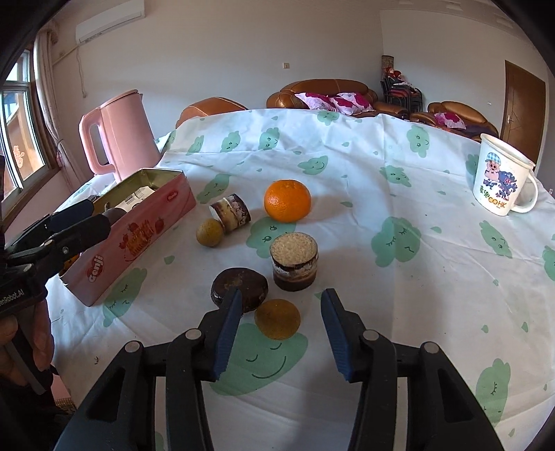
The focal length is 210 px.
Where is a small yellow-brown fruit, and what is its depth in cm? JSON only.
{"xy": [209, 232], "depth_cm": 18.7}
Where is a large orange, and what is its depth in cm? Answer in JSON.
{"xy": [287, 200], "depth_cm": 19.5}
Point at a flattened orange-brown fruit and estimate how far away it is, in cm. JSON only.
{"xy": [277, 318], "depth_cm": 11.7}
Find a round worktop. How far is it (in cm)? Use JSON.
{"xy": [399, 180], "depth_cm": 25.1}
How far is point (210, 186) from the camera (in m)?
0.29
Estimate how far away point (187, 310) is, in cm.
14.7
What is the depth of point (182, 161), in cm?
39.1
